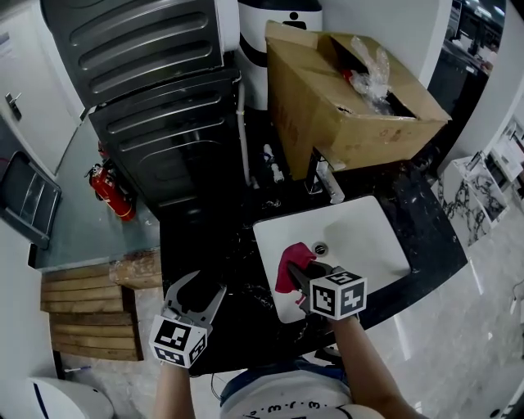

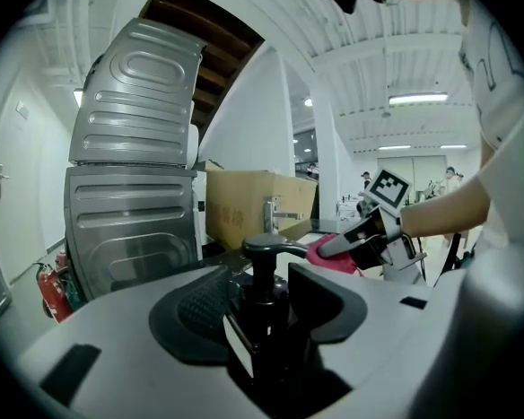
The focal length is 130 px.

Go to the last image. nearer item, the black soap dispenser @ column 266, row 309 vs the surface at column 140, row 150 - the black soap dispenser @ column 266, row 309
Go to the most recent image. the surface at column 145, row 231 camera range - 411 millimetres
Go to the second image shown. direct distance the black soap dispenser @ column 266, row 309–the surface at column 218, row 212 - 723 millimetres
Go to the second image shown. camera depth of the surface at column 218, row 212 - 747 millimetres
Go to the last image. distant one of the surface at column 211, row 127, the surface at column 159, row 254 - the surface at column 211, row 127
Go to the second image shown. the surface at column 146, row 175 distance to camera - 402 millimetres
